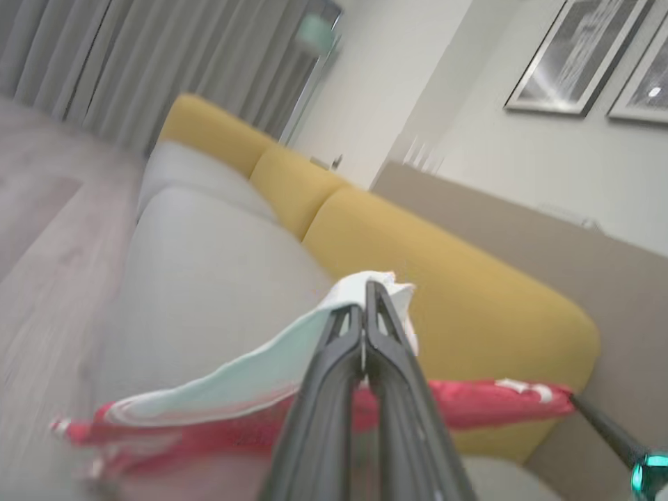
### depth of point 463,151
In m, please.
About 1.75 m

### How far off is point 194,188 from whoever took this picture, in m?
About 1.31 m

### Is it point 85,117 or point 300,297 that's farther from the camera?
Point 85,117

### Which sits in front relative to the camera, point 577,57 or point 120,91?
Point 577,57

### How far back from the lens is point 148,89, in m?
About 2.87 m

